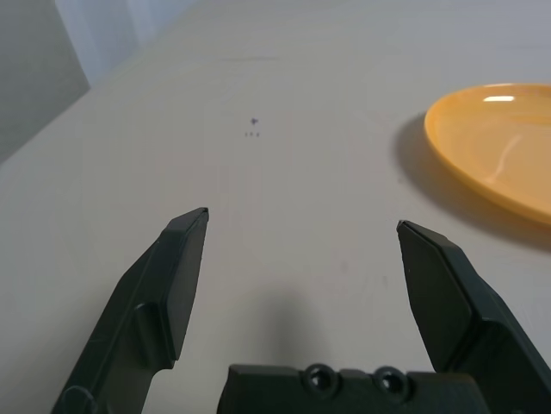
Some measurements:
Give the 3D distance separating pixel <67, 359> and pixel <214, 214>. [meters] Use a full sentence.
The Euclidean distance from pixel <67, 359> to pixel <214, 214> measures 0.113 meters.
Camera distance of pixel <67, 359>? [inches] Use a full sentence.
Pixel <67, 359> has a depth from the camera of 6.4 inches.
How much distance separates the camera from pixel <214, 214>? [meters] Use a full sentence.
Pixel <214, 214> sits 0.229 meters from the camera.
